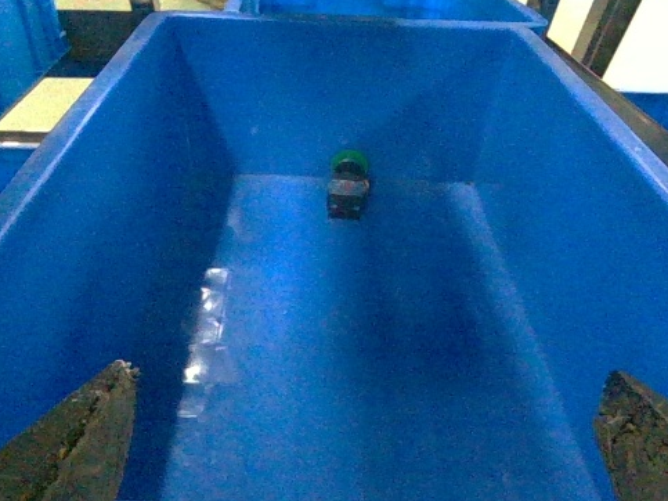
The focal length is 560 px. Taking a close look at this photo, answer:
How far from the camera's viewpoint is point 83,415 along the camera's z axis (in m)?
0.080

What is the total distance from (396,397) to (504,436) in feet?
0.248

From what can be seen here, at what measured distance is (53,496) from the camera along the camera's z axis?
7.0cm

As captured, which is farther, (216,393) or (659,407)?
(216,393)

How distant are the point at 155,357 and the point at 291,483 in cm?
14.1

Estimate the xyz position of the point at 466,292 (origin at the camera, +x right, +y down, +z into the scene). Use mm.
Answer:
(115, 37, 482)

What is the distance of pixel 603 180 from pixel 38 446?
361 mm

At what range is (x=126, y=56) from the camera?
1.375 ft

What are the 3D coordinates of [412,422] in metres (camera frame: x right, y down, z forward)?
(0.054, 0.118, 0.377)

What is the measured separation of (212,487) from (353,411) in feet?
0.348

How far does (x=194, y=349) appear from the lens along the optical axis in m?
0.413

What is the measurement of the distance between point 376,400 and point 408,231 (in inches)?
8.19

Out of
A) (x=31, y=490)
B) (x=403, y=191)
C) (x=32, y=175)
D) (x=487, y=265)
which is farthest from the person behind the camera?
(x=403, y=191)

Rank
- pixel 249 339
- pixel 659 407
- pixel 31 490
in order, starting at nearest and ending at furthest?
pixel 31 490 → pixel 659 407 → pixel 249 339

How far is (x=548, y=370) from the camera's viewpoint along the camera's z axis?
16.15 inches

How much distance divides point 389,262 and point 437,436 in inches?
7.16

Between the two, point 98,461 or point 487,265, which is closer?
point 98,461

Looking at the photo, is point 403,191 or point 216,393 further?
point 403,191

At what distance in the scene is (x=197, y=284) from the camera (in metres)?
0.470

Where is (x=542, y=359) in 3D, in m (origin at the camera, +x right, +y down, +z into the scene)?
(0.157, 0.082, 0.419)

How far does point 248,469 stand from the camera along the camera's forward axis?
34.0 centimetres

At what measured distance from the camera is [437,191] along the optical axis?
0.605 m

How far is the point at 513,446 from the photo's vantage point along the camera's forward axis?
1.208ft
